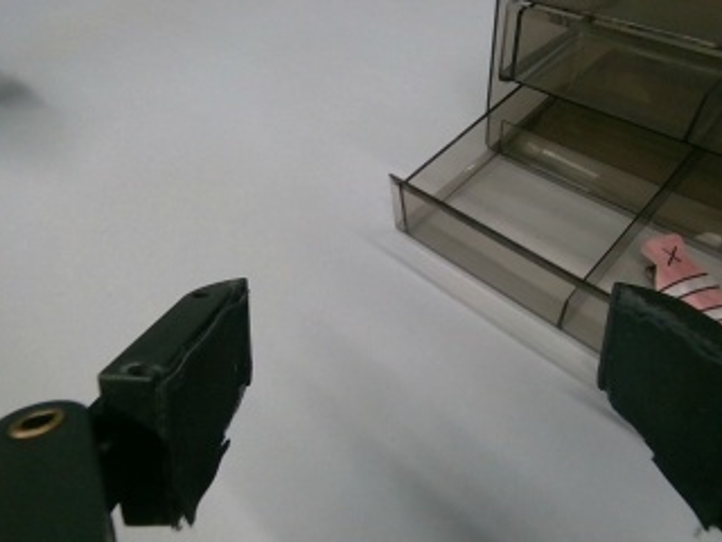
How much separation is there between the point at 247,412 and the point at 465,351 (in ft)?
0.25

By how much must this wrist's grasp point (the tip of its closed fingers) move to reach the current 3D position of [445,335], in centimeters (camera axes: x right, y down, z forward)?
(1.8, 1.4, 6.1)

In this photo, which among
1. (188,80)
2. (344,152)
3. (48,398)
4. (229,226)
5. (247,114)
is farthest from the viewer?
(188,80)

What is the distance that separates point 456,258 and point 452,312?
24 mm

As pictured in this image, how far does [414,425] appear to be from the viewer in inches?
6.06

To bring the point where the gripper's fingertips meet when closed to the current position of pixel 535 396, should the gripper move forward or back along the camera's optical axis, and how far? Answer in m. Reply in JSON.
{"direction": "forward", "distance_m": 0.042}

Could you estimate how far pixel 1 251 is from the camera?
0.23 meters

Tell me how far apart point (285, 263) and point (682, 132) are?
15.5 centimetres

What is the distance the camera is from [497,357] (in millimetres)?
165

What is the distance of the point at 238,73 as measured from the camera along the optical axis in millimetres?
312

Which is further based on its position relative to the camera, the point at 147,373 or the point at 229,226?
the point at 229,226

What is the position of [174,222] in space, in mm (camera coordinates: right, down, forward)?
(-86, -22, 229)

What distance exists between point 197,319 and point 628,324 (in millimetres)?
74

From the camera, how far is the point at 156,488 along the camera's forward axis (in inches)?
2.62

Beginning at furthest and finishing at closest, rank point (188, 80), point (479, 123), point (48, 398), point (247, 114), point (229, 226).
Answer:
point (188, 80) > point (247, 114) > point (229, 226) > point (479, 123) > point (48, 398)

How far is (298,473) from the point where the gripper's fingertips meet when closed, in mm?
72

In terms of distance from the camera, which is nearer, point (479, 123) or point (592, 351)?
point (592, 351)

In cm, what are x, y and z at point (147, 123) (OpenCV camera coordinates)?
(-12.4, -8.6, 28.7)

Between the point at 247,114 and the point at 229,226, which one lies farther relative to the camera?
the point at 247,114

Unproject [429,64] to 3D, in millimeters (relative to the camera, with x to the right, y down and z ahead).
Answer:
(41, -123, 291)

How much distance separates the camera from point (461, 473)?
14.3cm

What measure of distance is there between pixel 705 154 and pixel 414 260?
0.13 metres

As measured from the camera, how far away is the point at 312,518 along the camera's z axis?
140 mm

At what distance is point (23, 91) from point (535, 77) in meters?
0.33

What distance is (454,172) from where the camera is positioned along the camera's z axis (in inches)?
8.49

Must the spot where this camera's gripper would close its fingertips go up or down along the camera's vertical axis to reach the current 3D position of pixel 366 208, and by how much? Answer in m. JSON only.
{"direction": "up", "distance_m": 0.036}

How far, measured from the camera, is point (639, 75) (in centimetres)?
16.5
